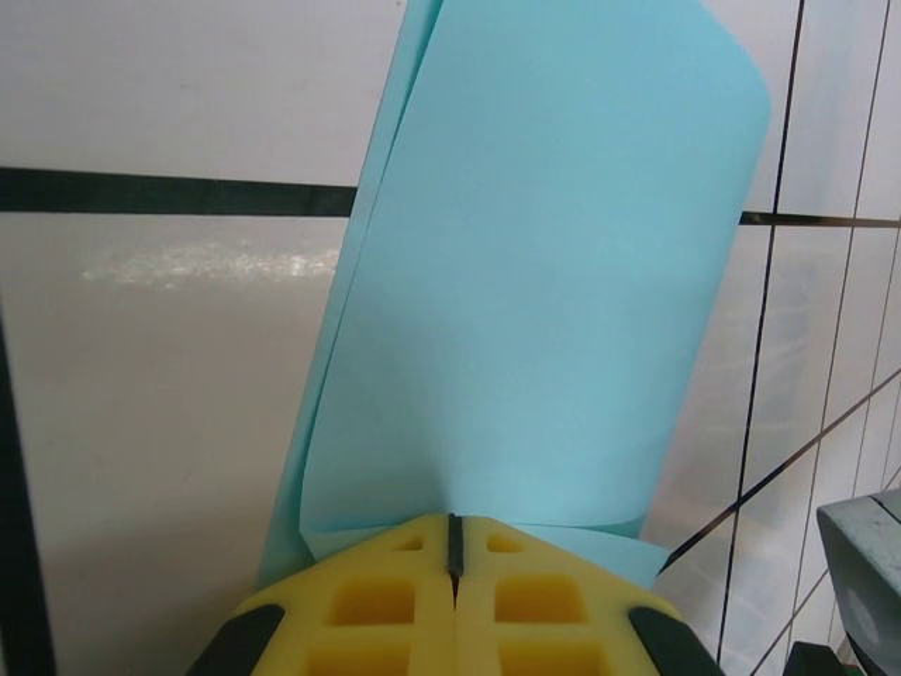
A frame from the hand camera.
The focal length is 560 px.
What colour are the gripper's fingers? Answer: The gripper's fingers are yellow.
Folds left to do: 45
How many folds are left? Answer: There are 45 folds left to do.
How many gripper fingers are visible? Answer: Two fingers.
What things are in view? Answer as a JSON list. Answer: ["folded sheet", "gripper fingers", "tiled surface with dark lines", "grey object at the right edge"]
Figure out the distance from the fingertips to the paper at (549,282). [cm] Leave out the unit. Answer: 5.0
